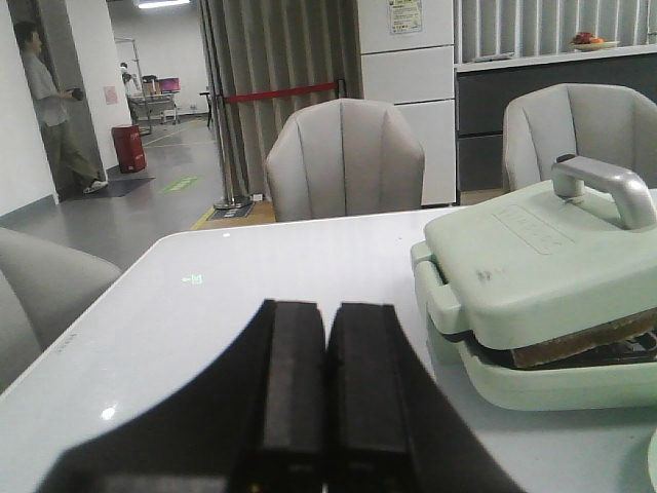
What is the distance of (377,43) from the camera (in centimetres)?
305.0

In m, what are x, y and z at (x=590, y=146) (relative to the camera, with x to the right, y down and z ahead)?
(0.685, -0.202, 1.331)

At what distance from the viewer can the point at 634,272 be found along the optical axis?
1.083 ft

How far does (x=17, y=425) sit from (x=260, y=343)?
18.02 inches

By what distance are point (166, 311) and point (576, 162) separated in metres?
0.486

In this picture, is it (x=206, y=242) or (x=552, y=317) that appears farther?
(x=206, y=242)

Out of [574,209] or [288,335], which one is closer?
[288,335]

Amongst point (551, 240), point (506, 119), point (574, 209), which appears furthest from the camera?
point (506, 119)

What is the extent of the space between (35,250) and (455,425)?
77.1 cm

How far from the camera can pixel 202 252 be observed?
2.729 ft

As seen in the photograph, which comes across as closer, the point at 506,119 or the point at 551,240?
the point at 551,240

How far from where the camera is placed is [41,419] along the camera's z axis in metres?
0.447

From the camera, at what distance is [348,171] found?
5.292 ft

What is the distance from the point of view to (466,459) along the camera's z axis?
69mm

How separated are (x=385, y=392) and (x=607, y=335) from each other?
12.51 inches

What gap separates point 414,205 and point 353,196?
0.702 feet

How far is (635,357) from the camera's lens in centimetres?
34.6

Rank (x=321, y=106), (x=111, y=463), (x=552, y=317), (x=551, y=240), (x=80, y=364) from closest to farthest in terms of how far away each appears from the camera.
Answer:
(x=111, y=463)
(x=552, y=317)
(x=551, y=240)
(x=80, y=364)
(x=321, y=106)

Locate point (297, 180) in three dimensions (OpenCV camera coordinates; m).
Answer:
(-0.101, -0.135, 1.564)

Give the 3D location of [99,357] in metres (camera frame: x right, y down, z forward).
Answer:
(-0.245, 0.143, 0.539)

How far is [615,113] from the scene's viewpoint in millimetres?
1312

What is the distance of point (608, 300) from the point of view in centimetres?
33.1

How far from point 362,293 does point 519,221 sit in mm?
232
